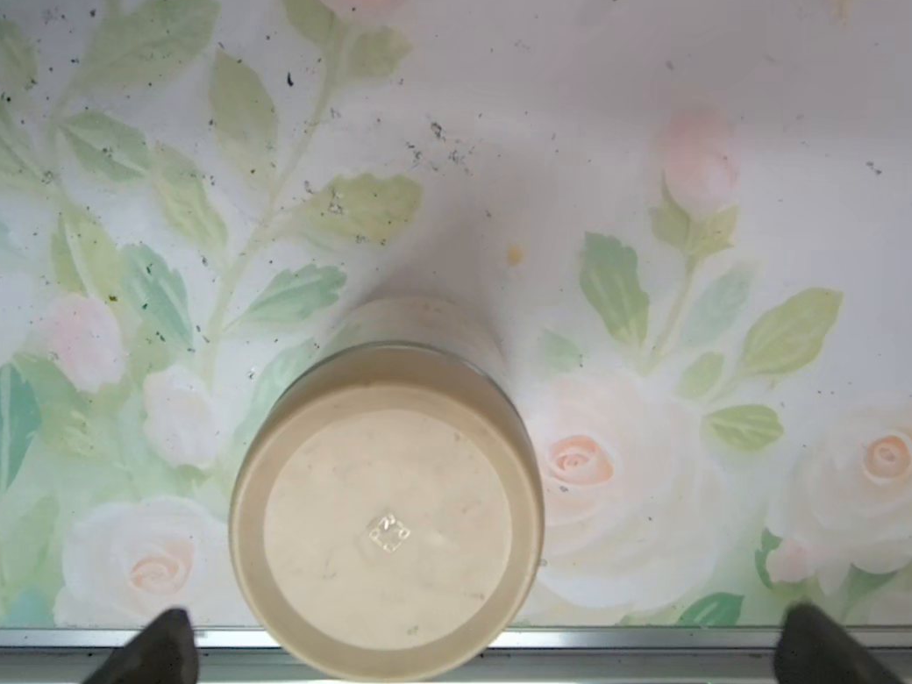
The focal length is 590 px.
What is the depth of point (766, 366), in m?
0.28
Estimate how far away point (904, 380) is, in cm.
29.1
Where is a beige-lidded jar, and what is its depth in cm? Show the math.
Position in the image: (388, 492)
Endpoints: (281, 643), (499, 387)
Span in the image = √((499 − 281)² + (643 − 387)²) = 336 px
Real span ≈ 8.6 cm
Distance from the camera = focal length × real span / span in the image = 590 × 8.6 / 336 = 15.1 cm
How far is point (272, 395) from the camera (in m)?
0.27
